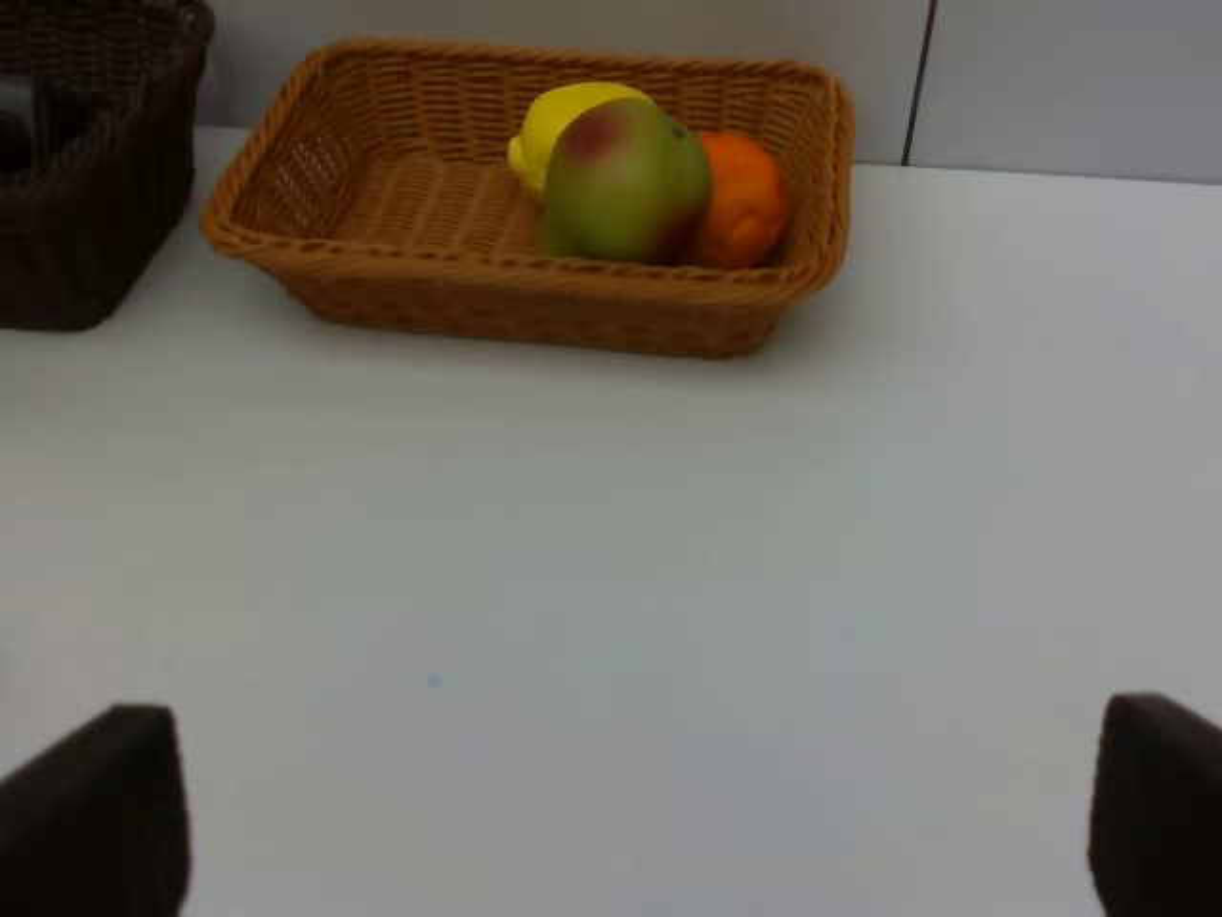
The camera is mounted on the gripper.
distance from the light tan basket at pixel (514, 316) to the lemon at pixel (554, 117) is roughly 0.115 m
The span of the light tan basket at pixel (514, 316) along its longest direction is 0.302 m.
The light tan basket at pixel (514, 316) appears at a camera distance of 0.562 m.
